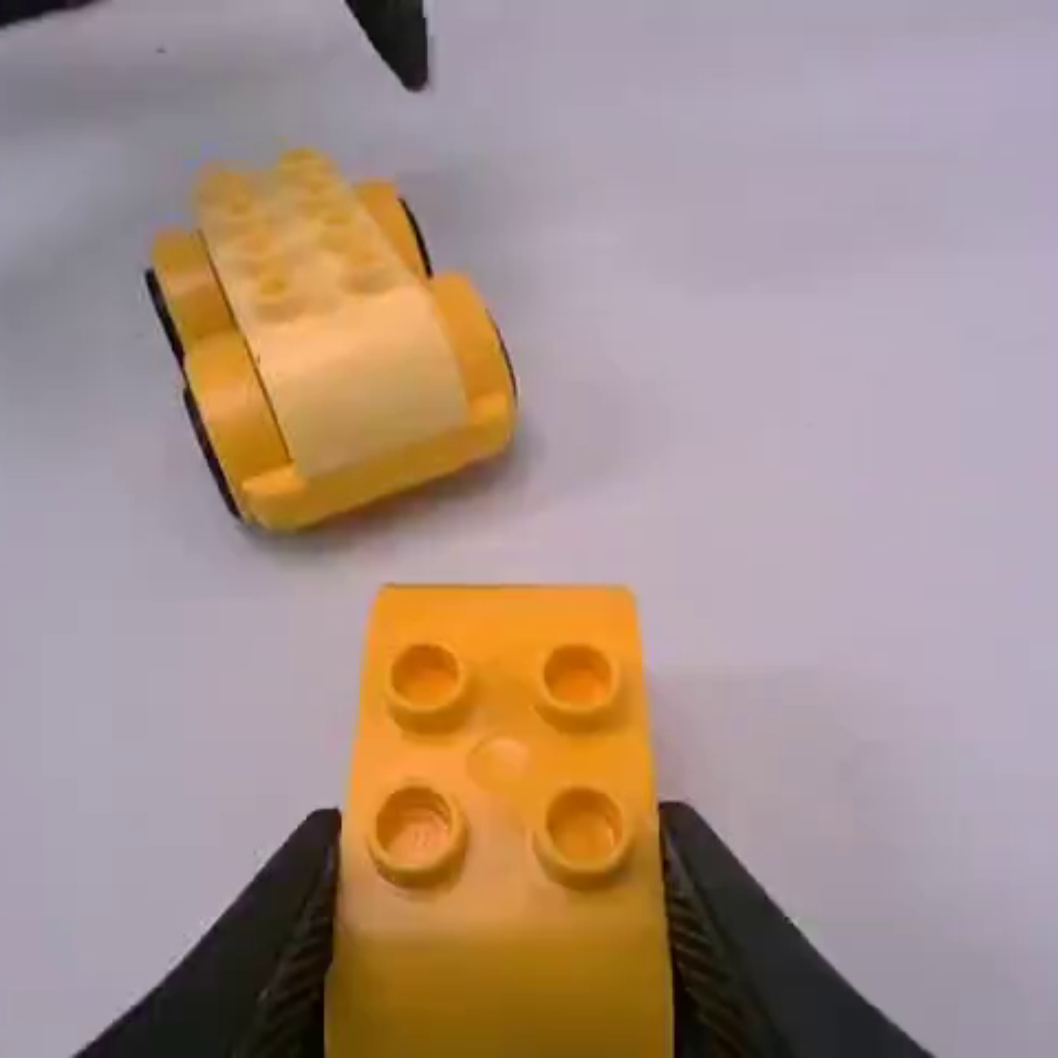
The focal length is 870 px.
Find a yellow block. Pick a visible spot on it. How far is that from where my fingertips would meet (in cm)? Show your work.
Where the fingertips would meet: pixel (509, 856), depth ≈ 9.5 cm
Yellow block: pixel (497, 915), depth ≈ 8.0 cm
Forward = object depth - fingertip depth = 8.0 - 9.5 = -1.5 cm
Right of the fingertips ≈ -0.1 cm
Down from the fingertips ≈ 0.0 cm
Total distance = sqrt(forward^2 + right^2 + down^2) = sqrt((-1.5)^2 + (-0.1)^2 + 0.0^2) = 1.5 cm
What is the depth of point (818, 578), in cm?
15.3
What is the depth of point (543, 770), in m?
0.088
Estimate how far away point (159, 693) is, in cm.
14.9
